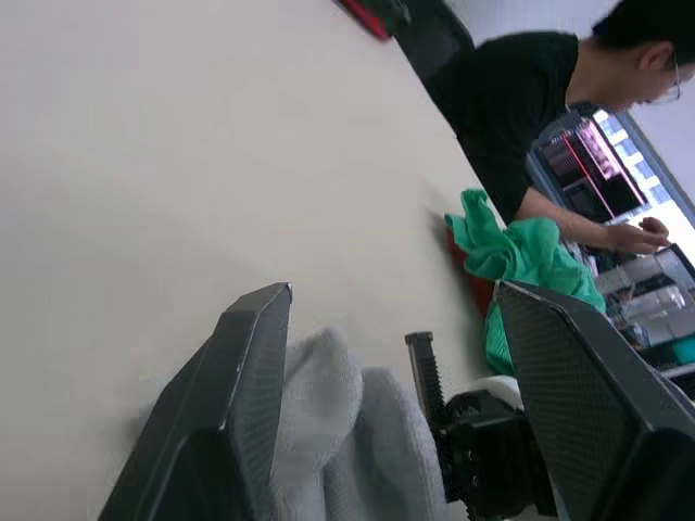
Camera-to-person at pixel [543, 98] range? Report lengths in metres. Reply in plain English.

The depth of the person at pixel [543, 98] is 0.882 m.

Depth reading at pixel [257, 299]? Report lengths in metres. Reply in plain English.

The range from the camera to pixel [257, 299] is 0.087 m.

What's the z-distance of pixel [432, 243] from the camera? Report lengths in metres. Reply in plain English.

The range from the camera to pixel [432, 243] is 0.345 m.

